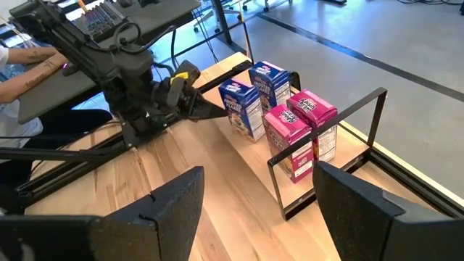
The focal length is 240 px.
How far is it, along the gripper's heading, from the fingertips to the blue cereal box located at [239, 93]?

about 32.2 cm

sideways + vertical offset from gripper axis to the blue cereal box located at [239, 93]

0.6 cm left / 2.9 cm down

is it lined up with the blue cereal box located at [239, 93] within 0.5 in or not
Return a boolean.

false

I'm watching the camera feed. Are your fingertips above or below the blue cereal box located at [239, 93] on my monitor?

below

